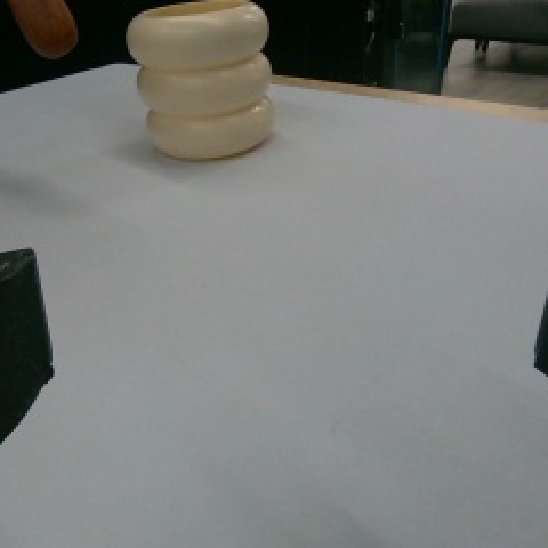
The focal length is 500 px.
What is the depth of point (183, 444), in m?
0.166
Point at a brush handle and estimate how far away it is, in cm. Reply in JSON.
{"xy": [44, 23], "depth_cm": 28.2}
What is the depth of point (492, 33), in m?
2.909
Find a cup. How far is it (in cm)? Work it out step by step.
Position in the image: (202, 76)
Edge pixels: (138, 83), (270, 76)
Size in pixels = √((270 - 138)² + (83 - 76)²) = 132 px
Real size ≈ 9.7 cm
Depth = focal length × real size / size in pixels = 500 × 9.7 / 132 = 36.7 cm
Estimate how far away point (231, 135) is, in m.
0.364
